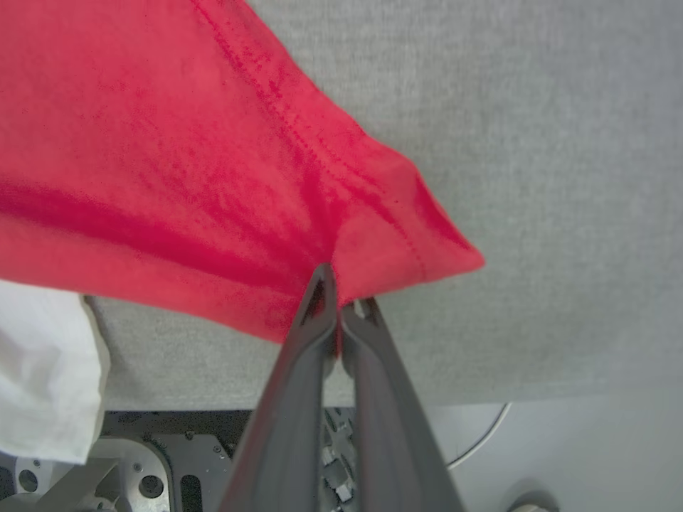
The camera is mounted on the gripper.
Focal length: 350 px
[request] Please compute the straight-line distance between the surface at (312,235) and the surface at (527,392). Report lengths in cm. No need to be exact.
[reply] About 12 centimeters apart.
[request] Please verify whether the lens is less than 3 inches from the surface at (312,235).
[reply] No.
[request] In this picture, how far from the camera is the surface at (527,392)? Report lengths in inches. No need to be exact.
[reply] Somewhere near 6 inches.
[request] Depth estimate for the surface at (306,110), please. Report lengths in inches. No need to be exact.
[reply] 5 inches.
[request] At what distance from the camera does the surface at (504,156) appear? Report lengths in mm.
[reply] Maybe 131 millimeters.
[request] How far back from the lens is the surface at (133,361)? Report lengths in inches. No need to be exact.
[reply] Looks like 6 inches.
